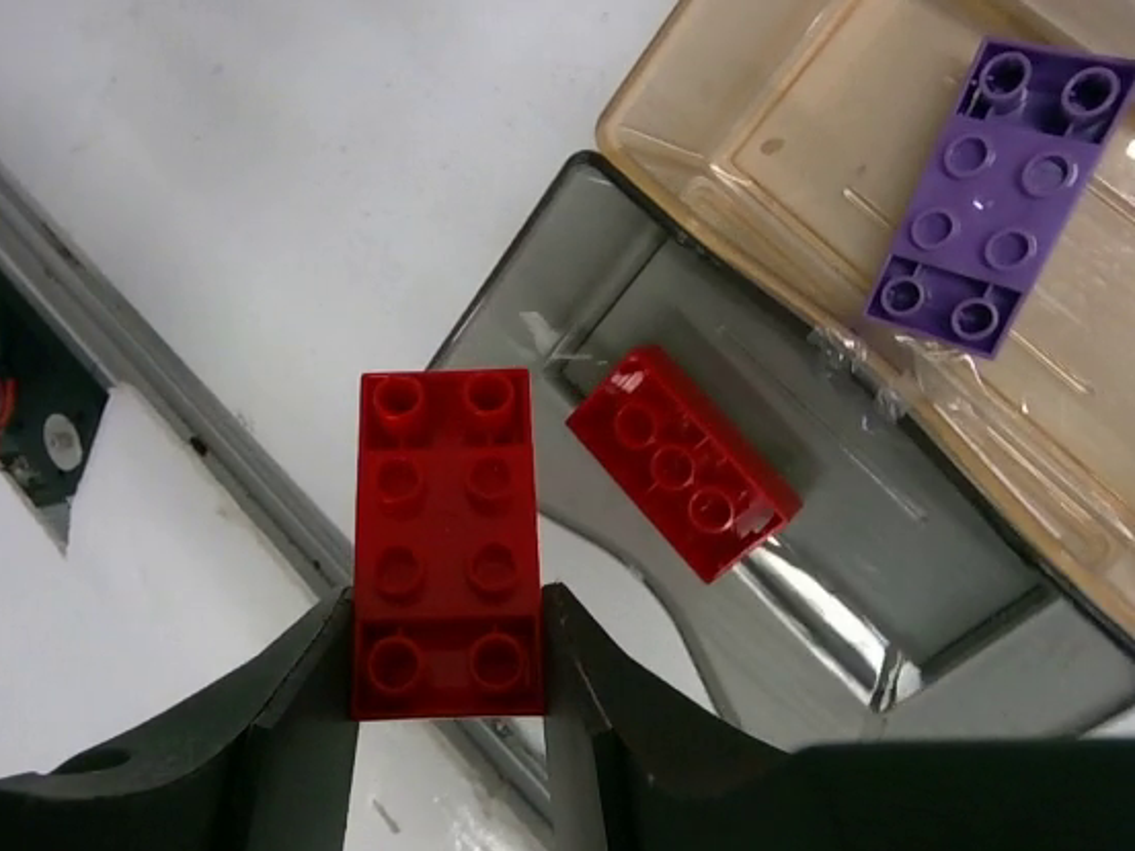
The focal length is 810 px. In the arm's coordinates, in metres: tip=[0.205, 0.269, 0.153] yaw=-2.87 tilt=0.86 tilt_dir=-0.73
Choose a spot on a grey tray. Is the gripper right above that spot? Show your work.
Grey tray: at (941, 556)
Going straight down, the gripper lands at: (453, 602)
Gap right in the image ≈ 0.074 m
Gap up in the image ≈ -0.011 m (measured parallel to the ground, though from here the point appears above the landing spot)
Image right, in the arm's axes = (cos(yaw), sin(yaw)) = (cos(-2.87), sin(-2.87)) = (-0.963, -0.268)
Image up, in the arm's axes = (-sin(yaw), cos(yaw)) = (0.268, -0.963)
Move = gap right × image right + gap up × image up = 0.074 × (-0.963, -0.268) + (-0.011) × (0.268, -0.963) = (-0.074, -0.009) m
Target = tip + move = (0.205, 0.269) + (-0.074, -0.009) = (0.131, 0.260) m
Length of the move = √((-0.074)² + (-0.009)²) = 0.075 m
Lined up (within 0.02 m)? 0.075 ≥ 0.02, so no
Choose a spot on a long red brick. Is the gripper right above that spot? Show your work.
Long red brick: at (448, 538)
Going straight down, the gripper lands at: (453, 602)
Gap right in the image ≈ 0.005 m
Gap up in the image ≈ 0.014 m
Image right, in the arm's axes = (cos(yaw), sin(yaw)) = (cos(-2.87), sin(-2.87)) = (-0.963, -0.268)
Image up, in the arm's axes = (-sin(yaw), cos(yaw)) = (0.268, -0.963)
Move = gap right × image right + gap up × image up = 0.005 × (-0.963, -0.268) + 0.014 × (0.268, -0.963) = (-0.001, -0.015) m
Target = tip + move = (0.205, 0.269) + (-0.001, -0.015) = (0.204, 0.254) m
Length of the move = √((-0.001)² + (-0.015)²) = 0.015 m
Lined up (within 0.02 m)? 0.015 < 0.02, so yes
